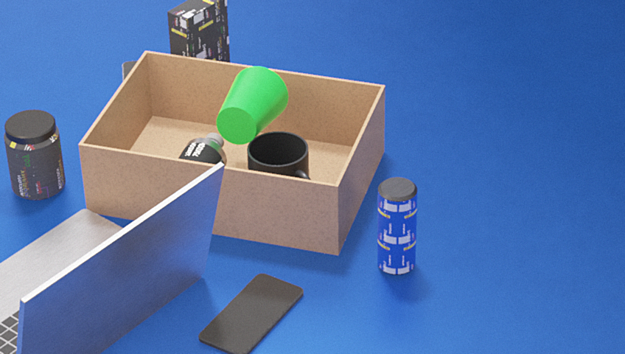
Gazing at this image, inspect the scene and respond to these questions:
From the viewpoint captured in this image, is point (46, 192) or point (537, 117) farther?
point (537, 117)

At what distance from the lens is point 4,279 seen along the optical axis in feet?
7.118

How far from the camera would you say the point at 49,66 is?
2.632m

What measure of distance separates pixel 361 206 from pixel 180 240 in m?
0.351

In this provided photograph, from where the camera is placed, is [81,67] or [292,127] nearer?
[292,127]

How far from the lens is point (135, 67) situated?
7.871 ft

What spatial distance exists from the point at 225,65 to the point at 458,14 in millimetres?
526

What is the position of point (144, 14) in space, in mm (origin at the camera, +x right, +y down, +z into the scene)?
(-294, -283, 2763)

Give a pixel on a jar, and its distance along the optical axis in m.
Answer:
(34,155), 2.278 m

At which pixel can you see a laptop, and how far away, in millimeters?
(105,273), 1941 millimeters

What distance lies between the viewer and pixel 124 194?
89.23 inches

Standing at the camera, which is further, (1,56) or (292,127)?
(1,56)

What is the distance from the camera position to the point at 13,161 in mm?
2295

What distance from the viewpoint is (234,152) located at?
2418mm

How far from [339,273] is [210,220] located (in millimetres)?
208

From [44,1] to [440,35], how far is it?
0.705 m

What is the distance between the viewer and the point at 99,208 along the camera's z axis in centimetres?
229.7

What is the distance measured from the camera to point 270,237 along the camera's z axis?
223.5cm

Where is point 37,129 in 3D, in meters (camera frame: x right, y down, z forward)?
(-0.396, -0.068, 2.278)
